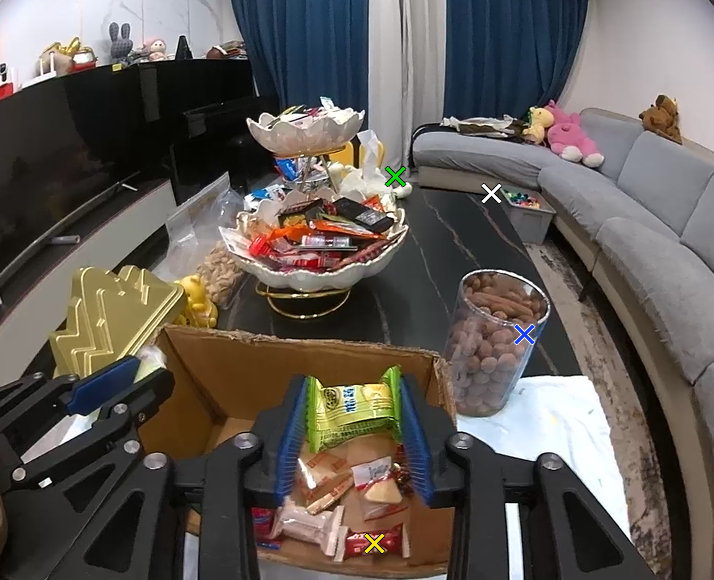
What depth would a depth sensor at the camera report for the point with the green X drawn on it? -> The point with the green X drawn on it sits about 234.6 centimetres away.
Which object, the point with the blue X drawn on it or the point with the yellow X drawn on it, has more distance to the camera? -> My answer is the point with the blue X drawn on it.
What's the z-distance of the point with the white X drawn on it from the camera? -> Close to 164.7 centimetres.
